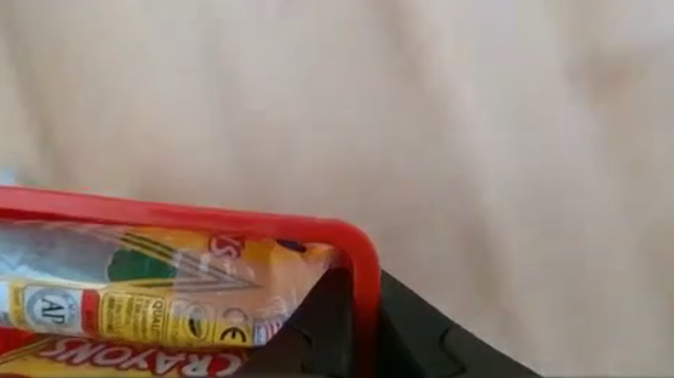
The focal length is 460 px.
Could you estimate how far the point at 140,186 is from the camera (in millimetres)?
161

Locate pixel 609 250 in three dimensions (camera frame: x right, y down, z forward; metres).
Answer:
(0.092, 0.021, 0.159)

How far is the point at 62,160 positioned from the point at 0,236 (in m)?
0.06

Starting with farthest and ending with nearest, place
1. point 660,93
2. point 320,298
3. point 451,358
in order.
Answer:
point 660,93
point 320,298
point 451,358

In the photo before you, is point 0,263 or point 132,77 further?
point 132,77

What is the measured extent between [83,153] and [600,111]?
179 millimetres

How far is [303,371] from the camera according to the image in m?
0.06

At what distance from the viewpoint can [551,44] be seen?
0.16 meters

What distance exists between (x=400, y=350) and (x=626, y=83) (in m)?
0.14

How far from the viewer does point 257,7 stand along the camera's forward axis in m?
0.16

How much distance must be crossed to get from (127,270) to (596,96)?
15.4cm

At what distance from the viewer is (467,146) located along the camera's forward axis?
16.0cm

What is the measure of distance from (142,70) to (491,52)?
0.395ft

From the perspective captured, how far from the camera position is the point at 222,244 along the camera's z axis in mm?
107

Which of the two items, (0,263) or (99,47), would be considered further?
(99,47)

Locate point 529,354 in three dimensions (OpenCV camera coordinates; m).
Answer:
(0.066, 0.057, 0.160)

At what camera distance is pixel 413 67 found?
0.16 metres

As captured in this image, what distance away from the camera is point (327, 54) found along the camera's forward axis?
0.525 feet

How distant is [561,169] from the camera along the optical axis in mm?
159

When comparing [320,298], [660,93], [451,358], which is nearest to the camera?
[451,358]

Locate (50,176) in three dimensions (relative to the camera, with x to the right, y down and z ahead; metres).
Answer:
(-0.103, -0.005, 0.161)

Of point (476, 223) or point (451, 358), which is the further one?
point (476, 223)

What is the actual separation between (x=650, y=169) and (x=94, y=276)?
0.564 feet
